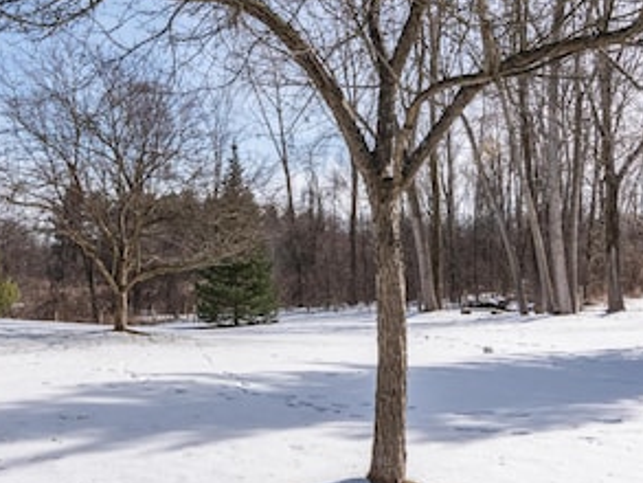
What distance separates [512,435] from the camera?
20.9 feet

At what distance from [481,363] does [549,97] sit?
9763 mm

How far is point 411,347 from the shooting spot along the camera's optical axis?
12956mm

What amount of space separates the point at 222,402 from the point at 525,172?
14.8 m

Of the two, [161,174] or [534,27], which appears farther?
[161,174]

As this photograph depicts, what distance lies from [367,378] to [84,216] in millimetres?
8840

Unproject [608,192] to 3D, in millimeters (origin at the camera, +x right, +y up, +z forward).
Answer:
(6963, 1121, 19834)

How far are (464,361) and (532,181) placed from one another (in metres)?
10.1

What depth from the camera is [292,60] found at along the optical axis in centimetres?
481

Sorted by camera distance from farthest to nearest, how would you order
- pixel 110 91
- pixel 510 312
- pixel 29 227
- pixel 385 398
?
pixel 510 312 > pixel 29 227 > pixel 110 91 > pixel 385 398

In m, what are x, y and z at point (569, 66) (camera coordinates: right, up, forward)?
(4.03, 2.80, 13.52)

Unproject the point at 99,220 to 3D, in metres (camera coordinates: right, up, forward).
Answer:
(-4.52, 0.41, 15.51)

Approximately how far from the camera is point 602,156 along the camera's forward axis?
67.5 feet

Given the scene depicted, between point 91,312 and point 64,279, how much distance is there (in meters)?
5.28

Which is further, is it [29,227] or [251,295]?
[251,295]

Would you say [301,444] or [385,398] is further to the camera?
[301,444]

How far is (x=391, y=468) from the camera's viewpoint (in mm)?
4646

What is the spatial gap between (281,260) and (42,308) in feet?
40.1

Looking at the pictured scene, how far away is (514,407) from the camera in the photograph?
7.65 meters

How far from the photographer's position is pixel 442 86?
457 centimetres

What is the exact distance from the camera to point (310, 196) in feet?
135

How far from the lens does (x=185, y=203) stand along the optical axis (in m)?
16.1

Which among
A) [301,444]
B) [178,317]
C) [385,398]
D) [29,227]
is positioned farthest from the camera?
[178,317]
